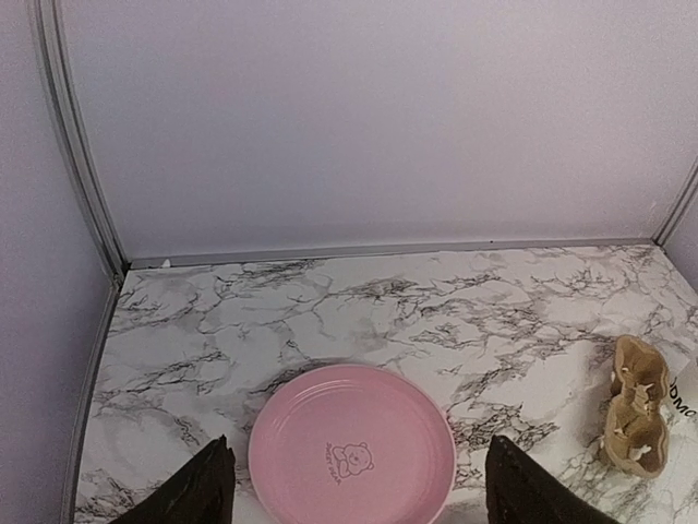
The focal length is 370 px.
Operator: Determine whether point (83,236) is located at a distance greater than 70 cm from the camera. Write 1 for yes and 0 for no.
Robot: 0
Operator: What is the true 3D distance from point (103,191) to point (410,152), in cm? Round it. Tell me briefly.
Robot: Straight line: 45 cm.
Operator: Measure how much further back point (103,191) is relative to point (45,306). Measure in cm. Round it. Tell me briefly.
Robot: 11 cm more distance.
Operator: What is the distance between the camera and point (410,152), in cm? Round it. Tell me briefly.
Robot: 50 cm.
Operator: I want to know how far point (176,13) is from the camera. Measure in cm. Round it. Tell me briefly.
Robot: Roughly 31 cm from the viewpoint.
